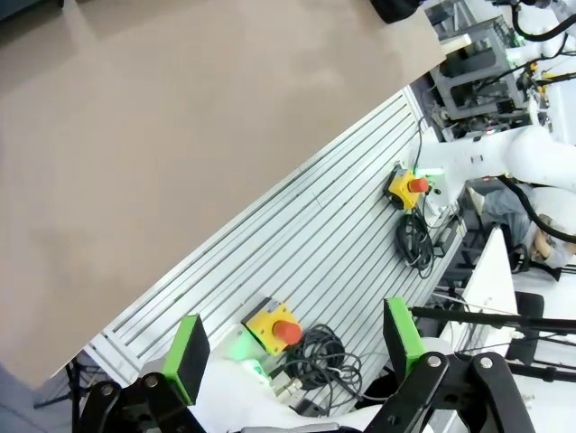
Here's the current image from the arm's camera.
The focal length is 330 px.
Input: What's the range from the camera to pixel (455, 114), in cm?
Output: 255.9 cm
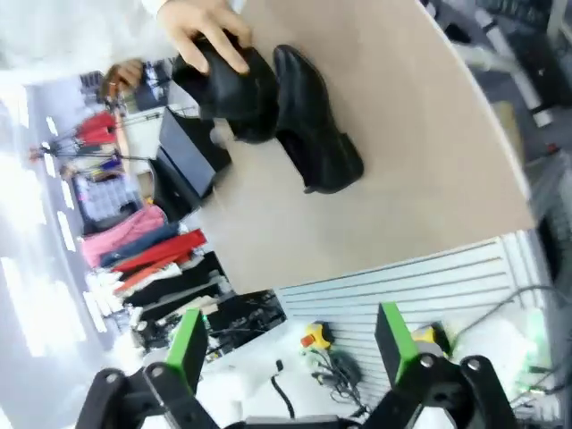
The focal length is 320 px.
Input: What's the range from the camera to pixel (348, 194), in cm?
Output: 55.7 cm
